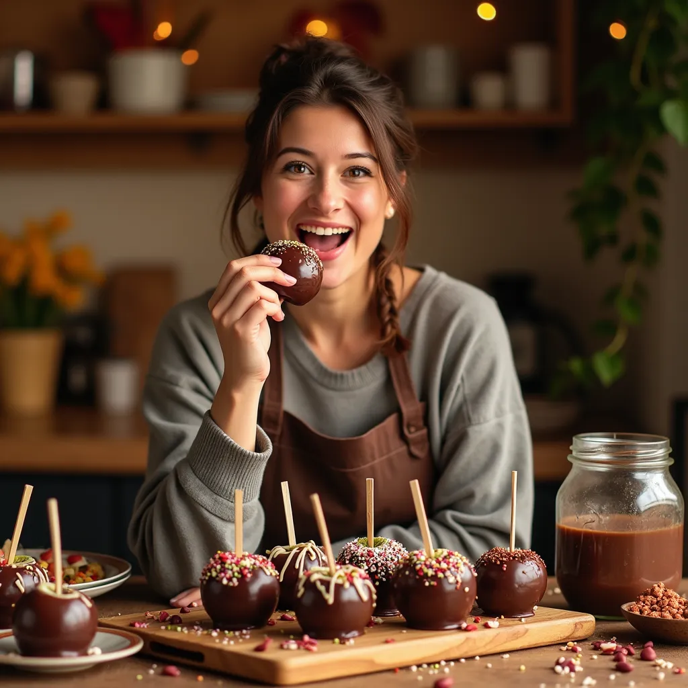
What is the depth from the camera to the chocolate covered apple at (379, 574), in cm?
174.5
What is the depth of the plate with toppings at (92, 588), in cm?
188.9
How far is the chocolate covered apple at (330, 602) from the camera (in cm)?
163.5
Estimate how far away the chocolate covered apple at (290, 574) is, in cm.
174.7
